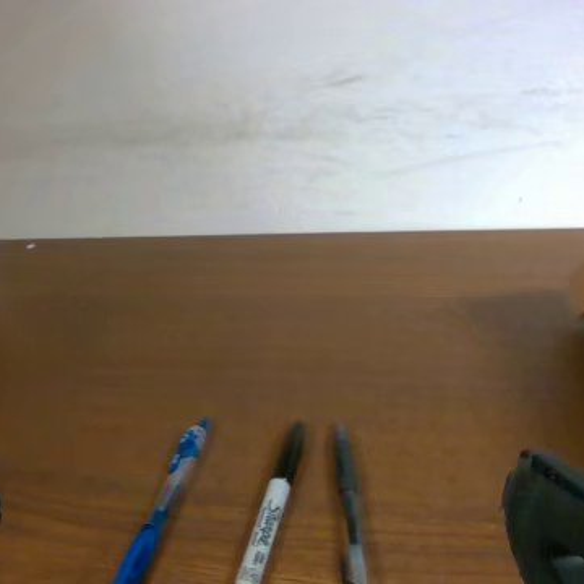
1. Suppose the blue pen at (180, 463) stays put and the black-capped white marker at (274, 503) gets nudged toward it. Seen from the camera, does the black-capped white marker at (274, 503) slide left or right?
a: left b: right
a
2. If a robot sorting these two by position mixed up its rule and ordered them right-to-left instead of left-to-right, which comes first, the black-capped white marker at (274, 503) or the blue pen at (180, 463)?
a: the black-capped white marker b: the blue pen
a
